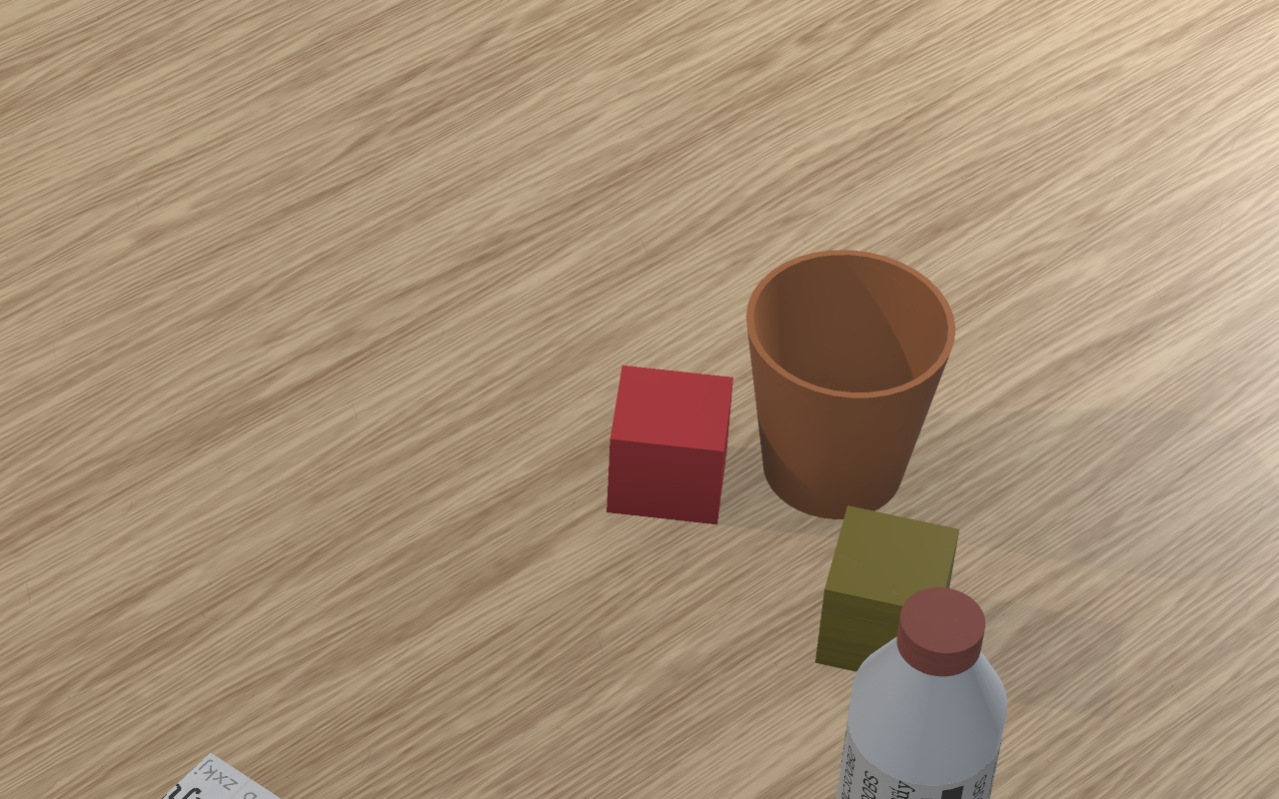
Could you check if the block located at <668, 444> is closer to the camera than 3m? Return JSON.

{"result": true}

Could you check if the cup located at <849, 349> is closer to the camera than 0.7m? Return JSON.

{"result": false}

Could you check if the bottle located at <925, 708> is closer to the camera than 2m? Return JSON.

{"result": true}

